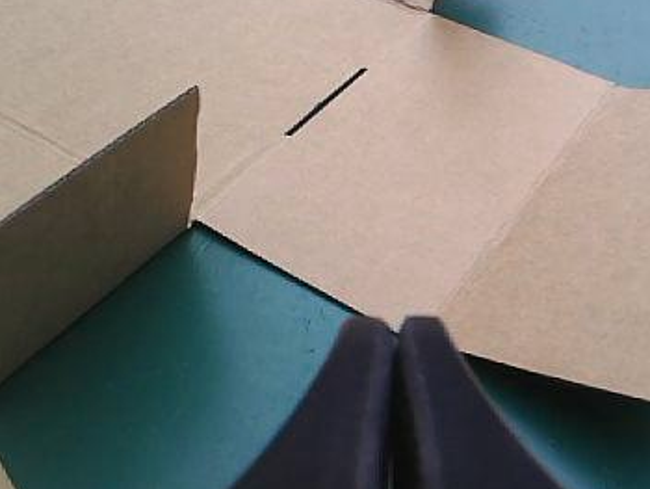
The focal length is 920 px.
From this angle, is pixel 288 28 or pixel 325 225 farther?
pixel 288 28

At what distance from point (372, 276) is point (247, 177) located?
7.3 centimetres

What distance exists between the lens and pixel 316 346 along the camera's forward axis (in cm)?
32.4

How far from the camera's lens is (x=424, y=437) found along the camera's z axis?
0.298ft

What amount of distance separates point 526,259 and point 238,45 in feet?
0.61

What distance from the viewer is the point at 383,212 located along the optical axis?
36.6 centimetres

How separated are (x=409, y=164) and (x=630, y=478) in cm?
15.4

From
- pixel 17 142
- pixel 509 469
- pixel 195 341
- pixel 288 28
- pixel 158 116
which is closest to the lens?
pixel 509 469

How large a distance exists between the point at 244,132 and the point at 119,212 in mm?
108

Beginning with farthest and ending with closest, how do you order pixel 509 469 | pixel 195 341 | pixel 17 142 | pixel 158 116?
pixel 17 142
pixel 195 341
pixel 158 116
pixel 509 469

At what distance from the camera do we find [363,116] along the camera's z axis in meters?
0.41

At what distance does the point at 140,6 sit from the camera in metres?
0.47

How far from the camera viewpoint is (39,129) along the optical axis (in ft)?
1.32

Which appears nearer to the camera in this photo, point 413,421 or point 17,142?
point 413,421

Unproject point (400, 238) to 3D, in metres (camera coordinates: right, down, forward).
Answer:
(0.029, -0.002, 0.357)

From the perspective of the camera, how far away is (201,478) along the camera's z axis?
292 mm

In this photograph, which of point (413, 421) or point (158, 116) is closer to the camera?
point (413, 421)

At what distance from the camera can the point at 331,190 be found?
374 mm

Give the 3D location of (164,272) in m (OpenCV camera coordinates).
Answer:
(-0.059, 0.010, 0.347)

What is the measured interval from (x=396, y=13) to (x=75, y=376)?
0.25 meters

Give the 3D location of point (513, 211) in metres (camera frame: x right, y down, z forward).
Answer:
(0.076, -0.013, 0.366)

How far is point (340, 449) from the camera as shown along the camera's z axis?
0.290 feet

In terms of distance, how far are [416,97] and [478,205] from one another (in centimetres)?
7.2
